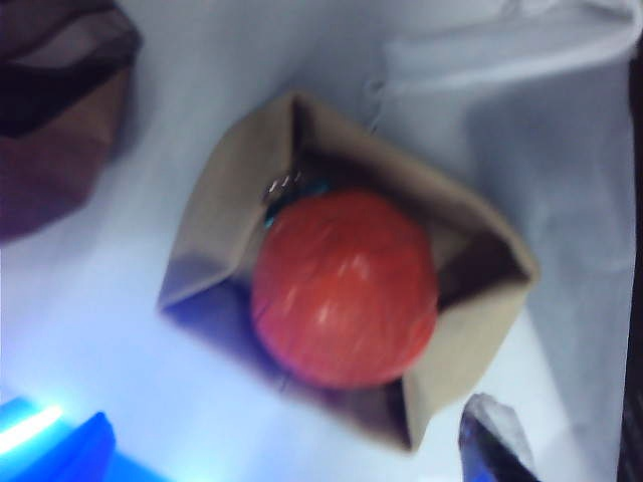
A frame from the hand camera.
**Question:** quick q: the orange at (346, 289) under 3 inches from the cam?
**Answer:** no

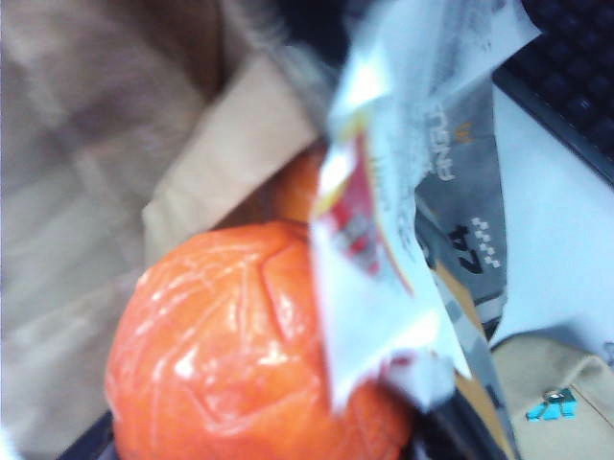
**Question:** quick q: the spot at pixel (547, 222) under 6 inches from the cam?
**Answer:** no

